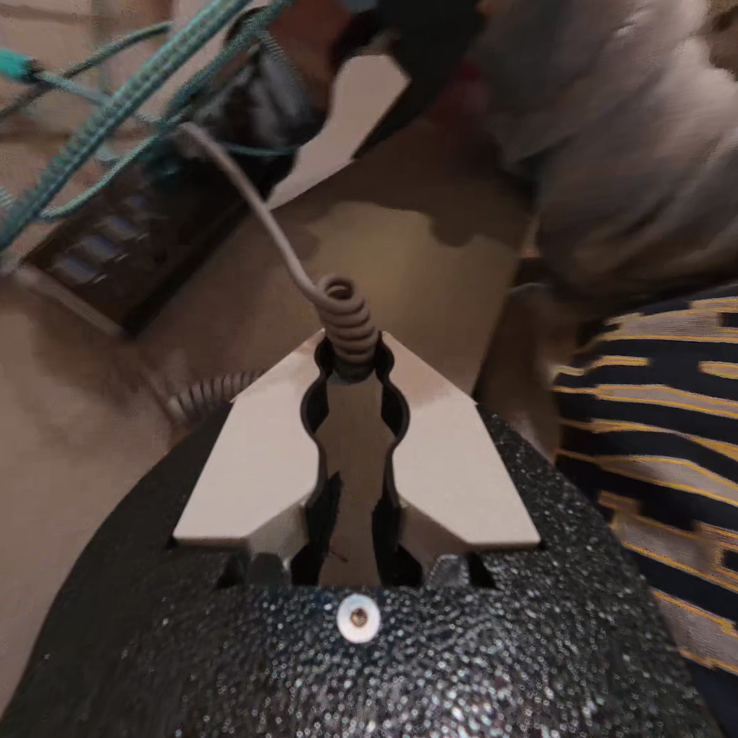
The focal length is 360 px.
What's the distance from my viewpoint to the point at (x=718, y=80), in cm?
Roughly 22 cm.
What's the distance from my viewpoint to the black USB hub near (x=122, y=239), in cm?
Roughly 16 cm.
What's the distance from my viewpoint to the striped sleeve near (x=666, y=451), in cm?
Roughly 22 cm.
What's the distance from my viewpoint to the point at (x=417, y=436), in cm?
Roughly 9 cm.
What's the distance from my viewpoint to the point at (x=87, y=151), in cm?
Roughly 12 cm.
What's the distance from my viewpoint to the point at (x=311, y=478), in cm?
Roughly 7 cm.
